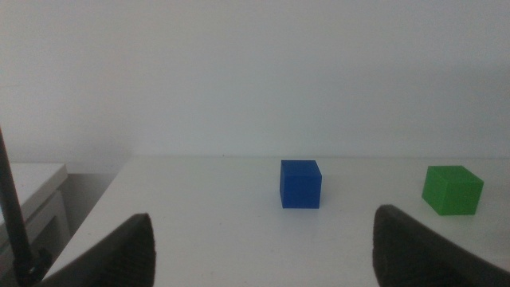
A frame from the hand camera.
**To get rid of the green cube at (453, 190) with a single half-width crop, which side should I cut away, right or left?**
right

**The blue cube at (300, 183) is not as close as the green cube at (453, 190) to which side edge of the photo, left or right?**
right

